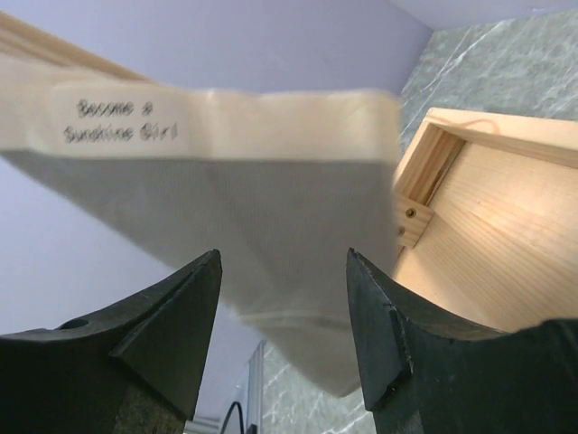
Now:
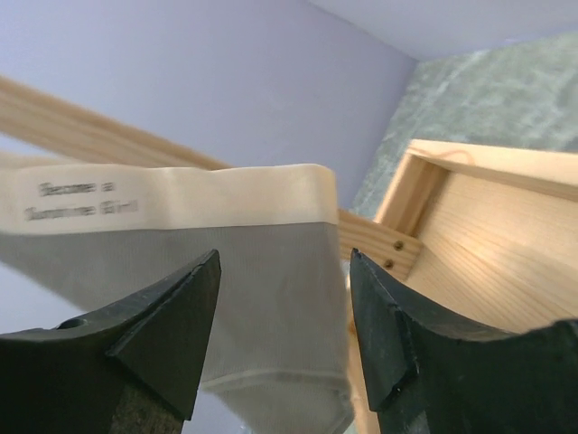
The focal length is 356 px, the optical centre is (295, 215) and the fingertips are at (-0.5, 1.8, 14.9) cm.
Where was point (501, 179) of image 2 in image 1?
[522, 150]
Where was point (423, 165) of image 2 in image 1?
[440, 134]
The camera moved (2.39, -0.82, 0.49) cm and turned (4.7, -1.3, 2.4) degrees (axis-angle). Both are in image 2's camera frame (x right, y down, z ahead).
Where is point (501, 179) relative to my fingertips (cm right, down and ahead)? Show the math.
Same point in image 1: (522, 150)
Lens distortion: small
With the camera's turn undone = (522, 150) rotated by (-4.7, 1.3, -2.4) degrees = (528, 169)
Shift in x = 528 - 501 = 27 px
Pixels from centre = 528 - 295 = 233 px
Depth = (focal length × move right - pixels from centre × move ahead) / shift = (356 × 2.39 - 233 × 0.49) / 27 = (850.84 - 114.17) / 27 = 736.67 / 27 = 27.3 cm
Right of the camera = (x - centre x) × depth / focal length = (501 - 295) × 27.3 / 356 = 15.8 cm
Down from the camera = (y - centre y) × depth / focal length = (179 - 215) × 27.3 / 356 = -2.8 cm
From the fingertips = (right, down, depth) - fingertips = (15.8, -2.8, 27.3) - (-0.5, 1.8, 14.9) = (16.3, -4.6, 12.4) cm
If I closed now, would that point be between the fingertips? no
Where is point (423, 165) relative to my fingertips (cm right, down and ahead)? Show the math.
Same point in image 1: (440, 134)
Lens distortion: small
With the camera's turn undone = (440, 134) rotated by (-4.7, 1.3, -2.4) degrees = (444, 158)
Shift in x = 444 - 423 = 21 px
Pixels from centre = 444 - 295 = 149 px
Depth = (focal length × move right - pixels from centre × move ahead) / shift = (356 × 2.39 - 149 × 0.49) / 21 = (850.84 - 73.01) / 21 = 777.83 / 21 = 37.0 cm
Right of the camera = (x - centre x) × depth / focal length = (423 - 295) × 37.0 / 356 = 13.3 cm
Down from the camera = (y - centre y) × depth / focal length = (165 - 215) × 37.0 / 356 = -5.2 cm
From the fingertips = (right, down, depth) - fingertips = (13.3, -5.2, 37.0) - (-0.5, 1.8, 14.9) = (13.8, -7.0, 22.1) cm
If I closed now, would that point be between the fingertips? no
